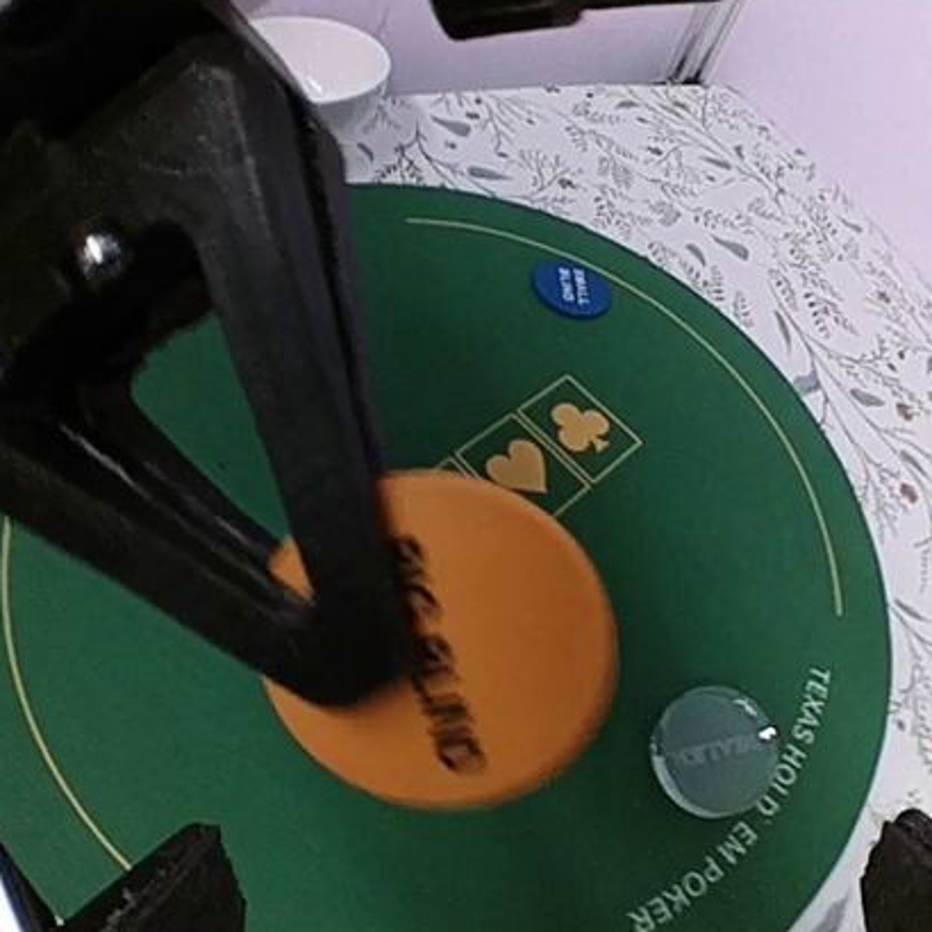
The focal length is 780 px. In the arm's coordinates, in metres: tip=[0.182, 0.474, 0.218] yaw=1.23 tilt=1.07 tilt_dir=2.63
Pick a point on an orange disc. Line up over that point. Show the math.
Orange disc: at (471, 662)
Going straight down, the gripper lands at: (397, 915)
Offset right in the picture ≈ -0.013 m (as if seen from straight overhead; perspective puts the point's pixel right of the landing spot)
Offset up in the picture ≈ 0.026 m
Picture right, in the arm's axes = (cos(yaw), sin(yaw)) = (cos(1.23), sin(1.23)) = (0.334, 0.942)
Picture up, in the arm's axes = (-sin(yaw), cos(yaw)) = (-0.942, 0.334)
Move = offset right × picture right + offset up × picture up = -0.013 × (0.334, 0.942) + 0.026 × (-0.942, 0.334) = (-0.029, -0.004) m
Goal = tip + move = (0.182, 0.474) + (-0.029, -0.004) = (0.153, 0.470) m
Length of the move = √((-0.029)² + (-0.004)²) = 0.029 m
Lined up before the move (within 0.02 m)? 0.029 ≥ 0.02, so no
